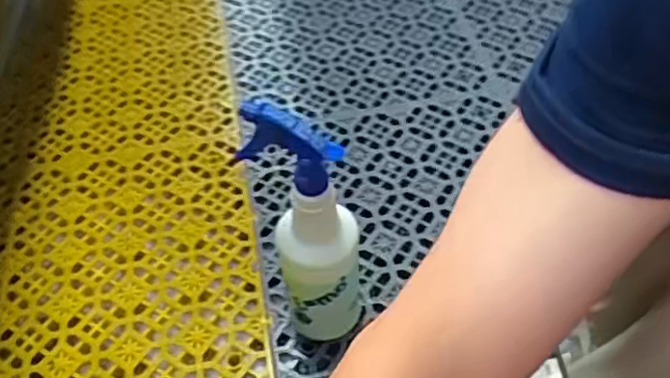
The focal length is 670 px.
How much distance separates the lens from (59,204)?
0.958 meters

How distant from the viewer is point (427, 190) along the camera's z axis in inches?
36.05

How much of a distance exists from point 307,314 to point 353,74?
50.6 cm

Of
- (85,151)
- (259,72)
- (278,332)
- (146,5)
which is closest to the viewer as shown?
(278,332)

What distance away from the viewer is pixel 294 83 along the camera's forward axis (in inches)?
44.07

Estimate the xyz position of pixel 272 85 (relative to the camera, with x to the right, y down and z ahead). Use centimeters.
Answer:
(-10.5, -17.3, 112.7)

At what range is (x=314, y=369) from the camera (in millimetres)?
760

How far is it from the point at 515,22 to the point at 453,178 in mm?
375

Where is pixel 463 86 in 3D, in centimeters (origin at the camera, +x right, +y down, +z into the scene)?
(20.2, -16.0, 105.3)

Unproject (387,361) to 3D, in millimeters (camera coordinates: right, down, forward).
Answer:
(25, 82, 318)

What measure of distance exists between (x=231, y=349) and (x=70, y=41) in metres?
0.790

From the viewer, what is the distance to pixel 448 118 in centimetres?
100.7

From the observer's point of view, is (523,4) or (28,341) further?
(523,4)

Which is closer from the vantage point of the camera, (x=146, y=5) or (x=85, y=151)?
(x=85, y=151)

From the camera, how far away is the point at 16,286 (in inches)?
33.73

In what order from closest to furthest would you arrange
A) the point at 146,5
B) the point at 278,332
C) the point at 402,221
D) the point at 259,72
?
the point at 278,332
the point at 402,221
the point at 259,72
the point at 146,5

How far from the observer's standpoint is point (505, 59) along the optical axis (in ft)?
3.560

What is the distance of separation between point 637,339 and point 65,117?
964 mm

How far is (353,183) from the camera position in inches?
36.92

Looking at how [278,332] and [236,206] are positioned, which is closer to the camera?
[278,332]

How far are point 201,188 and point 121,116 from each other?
0.791ft

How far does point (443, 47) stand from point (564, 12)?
0.793 ft

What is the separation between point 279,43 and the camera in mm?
1262
